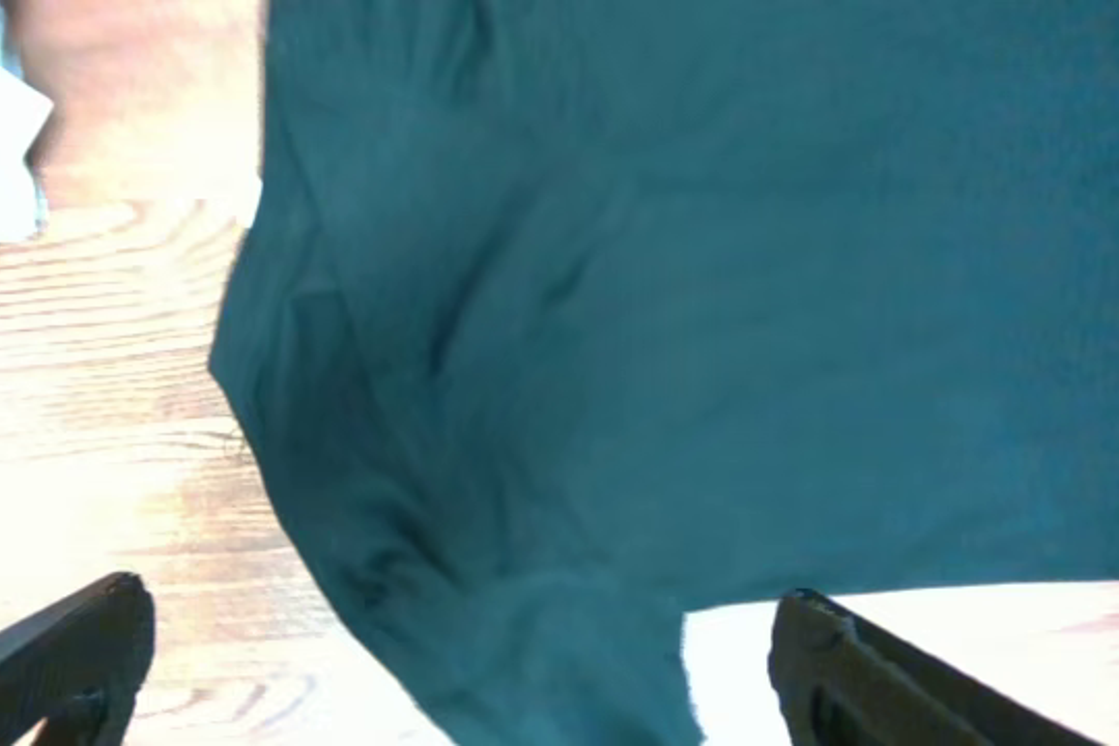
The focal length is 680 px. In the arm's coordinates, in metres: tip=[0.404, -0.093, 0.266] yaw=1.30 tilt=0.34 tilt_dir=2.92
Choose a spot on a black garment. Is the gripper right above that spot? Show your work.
Black garment: at (668, 355)
Going straight down, the gripper lands at: (473, 379)
Offset right in the picture ~ 0.105 m
Offset up in the picture ~ 0.015 m
Picture right, in the arm's axes = (cos(yaw), sin(yaw)) = (cos(1.30), sin(1.30)) = (0.267, 0.964)
Picture up, in the arm's axes = (-sin(yaw), cos(yaw)) = (-0.964, 0.267)
Move = offset right * picture right + offset up * picture up = 0.105 * (0.267, 0.964) + 0.015 * (-0.964, 0.267) = (0.014, 0.105) m
New position = tip + move = (0.404, -0.093) + (0.014, 0.105) = (0.418, 0.012) m
Length of the move = sqrt(0.014**2 + 0.105**2) = 0.106 m
Lined up (within 0.02 m)? 0.106 >= 0.02, so no
